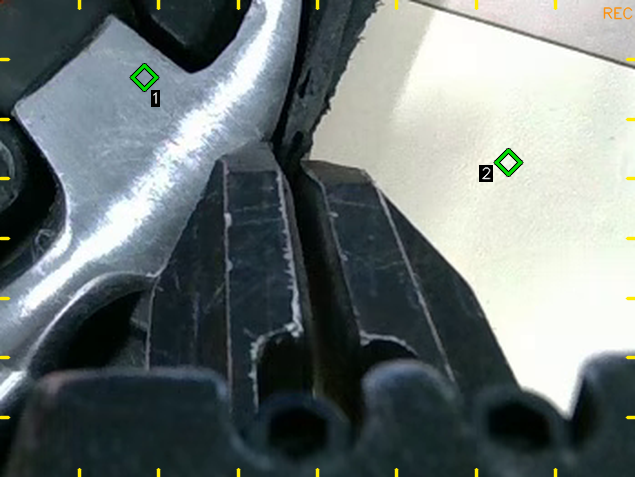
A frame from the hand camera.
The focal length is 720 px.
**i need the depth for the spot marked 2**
Maybe 14.0 centimetres.

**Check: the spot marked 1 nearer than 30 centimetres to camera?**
yes

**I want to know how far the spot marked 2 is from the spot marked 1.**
My estimate is 7.0 centimetres.

